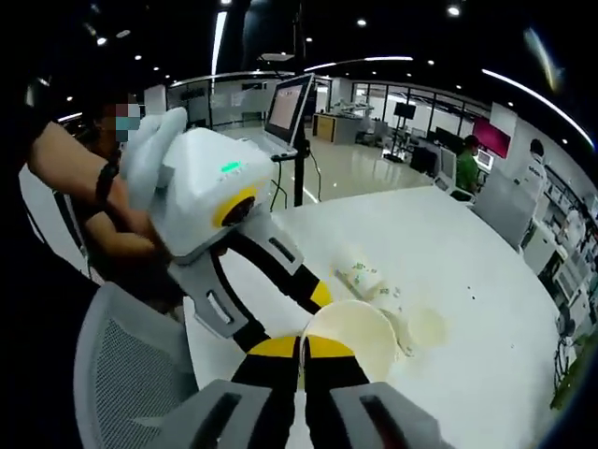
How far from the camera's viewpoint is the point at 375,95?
4.39 m

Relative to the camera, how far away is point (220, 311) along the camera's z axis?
126 mm

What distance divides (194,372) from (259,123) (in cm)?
624.6

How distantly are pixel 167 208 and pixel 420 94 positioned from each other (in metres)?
6.05

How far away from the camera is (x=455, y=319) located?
0.30 m

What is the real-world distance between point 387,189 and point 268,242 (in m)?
2.70

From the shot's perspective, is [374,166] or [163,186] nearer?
[163,186]

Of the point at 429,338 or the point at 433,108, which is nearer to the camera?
the point at 429,338

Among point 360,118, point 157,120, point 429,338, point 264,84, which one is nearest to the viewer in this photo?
point 157,120

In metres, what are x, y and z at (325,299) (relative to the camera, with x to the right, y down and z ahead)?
(0.023, 0.054, 0.168)

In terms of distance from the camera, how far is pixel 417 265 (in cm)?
42.2

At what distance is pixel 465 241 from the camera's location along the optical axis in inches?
20.16

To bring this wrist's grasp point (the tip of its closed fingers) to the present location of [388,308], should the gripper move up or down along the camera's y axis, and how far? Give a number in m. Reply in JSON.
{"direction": "down", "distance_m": 0.046}

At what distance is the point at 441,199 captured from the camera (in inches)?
29.58

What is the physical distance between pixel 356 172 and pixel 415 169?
1.53m

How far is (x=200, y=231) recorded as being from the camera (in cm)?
8.7

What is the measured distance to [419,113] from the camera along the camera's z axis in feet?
12.19

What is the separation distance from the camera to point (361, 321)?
128 millimetres

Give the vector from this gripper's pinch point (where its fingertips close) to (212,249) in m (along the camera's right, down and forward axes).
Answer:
(-0.073, -0.048, 0.002)

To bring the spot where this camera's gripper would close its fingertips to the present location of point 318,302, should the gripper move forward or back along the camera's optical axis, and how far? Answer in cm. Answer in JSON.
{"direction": "forward", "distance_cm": 3.6}

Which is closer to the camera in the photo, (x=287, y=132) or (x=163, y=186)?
(x=163, y=186)

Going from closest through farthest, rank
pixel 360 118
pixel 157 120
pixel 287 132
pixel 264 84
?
pixel 157 120
pixel 287 132
pixel 360 118
pixel 264 84

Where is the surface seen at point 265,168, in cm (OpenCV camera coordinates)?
(-1.7, -3.5, 9.4)

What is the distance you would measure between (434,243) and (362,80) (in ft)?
21.35

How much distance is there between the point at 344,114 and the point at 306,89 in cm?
463.1

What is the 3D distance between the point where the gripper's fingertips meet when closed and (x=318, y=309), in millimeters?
37

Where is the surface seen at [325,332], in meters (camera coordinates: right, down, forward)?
(0.016, 0.061, 0.116)
